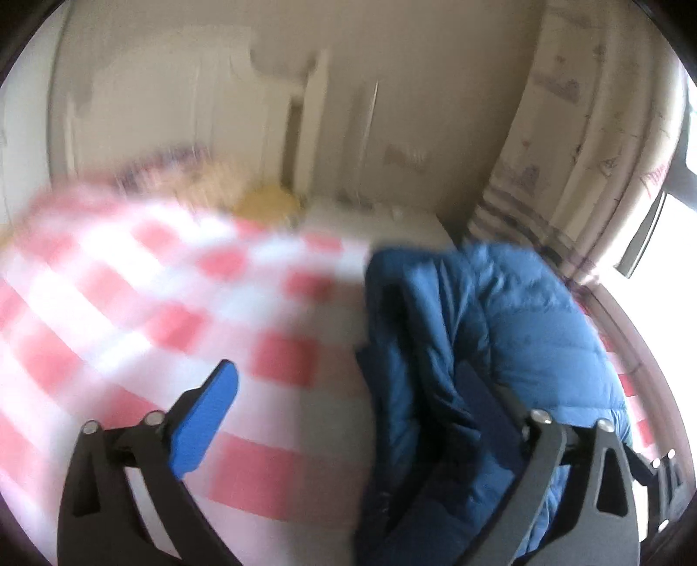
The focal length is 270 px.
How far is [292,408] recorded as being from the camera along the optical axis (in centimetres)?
20.2

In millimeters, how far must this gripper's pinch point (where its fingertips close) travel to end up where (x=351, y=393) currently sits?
110

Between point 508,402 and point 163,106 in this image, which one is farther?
point 163,106

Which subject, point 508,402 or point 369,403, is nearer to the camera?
point 508,402

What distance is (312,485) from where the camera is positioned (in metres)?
0.154

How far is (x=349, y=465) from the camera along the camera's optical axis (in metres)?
0.172

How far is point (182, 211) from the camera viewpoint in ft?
1.172

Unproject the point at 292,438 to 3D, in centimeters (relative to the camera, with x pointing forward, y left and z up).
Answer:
(18.2, 4.3, -11.7)

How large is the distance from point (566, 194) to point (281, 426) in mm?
817

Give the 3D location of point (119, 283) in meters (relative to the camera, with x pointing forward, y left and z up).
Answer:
(0.233, 0.272, 0.006)

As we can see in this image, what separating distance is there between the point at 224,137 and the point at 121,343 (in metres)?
0.997

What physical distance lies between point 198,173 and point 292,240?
683 millimetres

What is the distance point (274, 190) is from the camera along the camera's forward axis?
1008 mm

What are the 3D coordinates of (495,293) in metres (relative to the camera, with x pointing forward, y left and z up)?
(0.187, -0.116, -0.004)

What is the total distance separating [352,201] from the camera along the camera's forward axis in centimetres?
103.6

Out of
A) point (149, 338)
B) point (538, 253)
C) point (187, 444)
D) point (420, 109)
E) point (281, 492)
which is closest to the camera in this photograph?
point (187, 444)

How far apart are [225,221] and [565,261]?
2.360ft

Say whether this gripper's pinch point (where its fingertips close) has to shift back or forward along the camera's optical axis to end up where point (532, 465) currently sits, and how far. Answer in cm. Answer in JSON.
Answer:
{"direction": "back", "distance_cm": 8.6}

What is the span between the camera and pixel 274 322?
0.270 meters

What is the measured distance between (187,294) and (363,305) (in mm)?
210

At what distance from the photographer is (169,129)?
2.712ft

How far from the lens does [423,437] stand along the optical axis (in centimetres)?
13.9

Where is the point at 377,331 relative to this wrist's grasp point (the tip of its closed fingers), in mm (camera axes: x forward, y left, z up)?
(51, -21, 5)

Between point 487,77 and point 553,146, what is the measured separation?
43.3cm

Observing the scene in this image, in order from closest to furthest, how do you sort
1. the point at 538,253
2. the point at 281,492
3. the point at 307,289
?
1. the point at 281,492
2. the point at 307,289
3. the point at 538,253

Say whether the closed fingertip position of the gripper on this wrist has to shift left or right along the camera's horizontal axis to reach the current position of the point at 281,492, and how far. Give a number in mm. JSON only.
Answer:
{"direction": "left", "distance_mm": 47}

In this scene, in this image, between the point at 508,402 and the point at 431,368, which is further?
the point at 431,368
